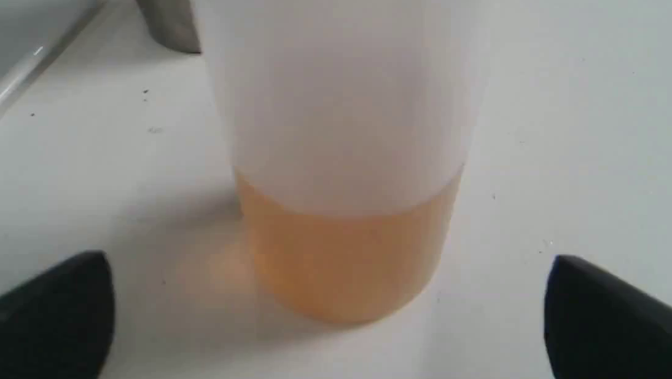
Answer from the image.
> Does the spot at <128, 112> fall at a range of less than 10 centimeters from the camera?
no
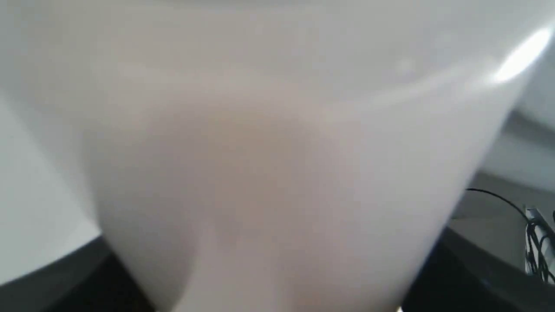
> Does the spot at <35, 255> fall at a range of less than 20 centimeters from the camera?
no
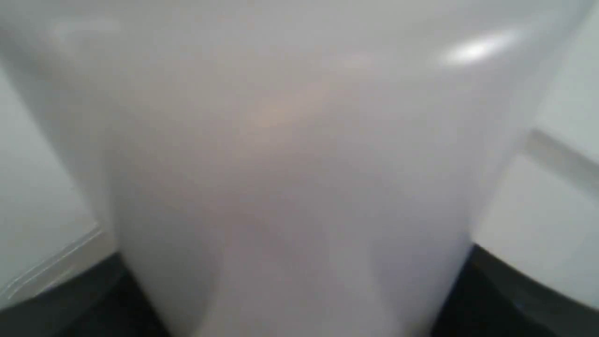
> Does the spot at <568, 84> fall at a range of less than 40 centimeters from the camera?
yes
